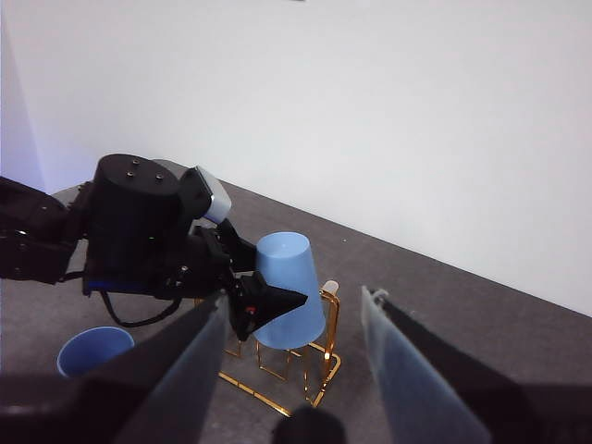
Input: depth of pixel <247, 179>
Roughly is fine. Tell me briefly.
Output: About 107 cm.
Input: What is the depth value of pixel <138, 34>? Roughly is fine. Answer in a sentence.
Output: It's roughly 102 cm from the lens.
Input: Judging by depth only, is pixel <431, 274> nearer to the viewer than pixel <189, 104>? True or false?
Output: True.
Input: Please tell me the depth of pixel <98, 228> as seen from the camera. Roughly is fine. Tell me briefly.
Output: Roughly 32 cm from the viewpoint.
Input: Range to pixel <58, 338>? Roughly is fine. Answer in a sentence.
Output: It's about 63 cm away.
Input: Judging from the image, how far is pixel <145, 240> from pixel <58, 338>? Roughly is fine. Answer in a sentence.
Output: I'd say 42 cm.
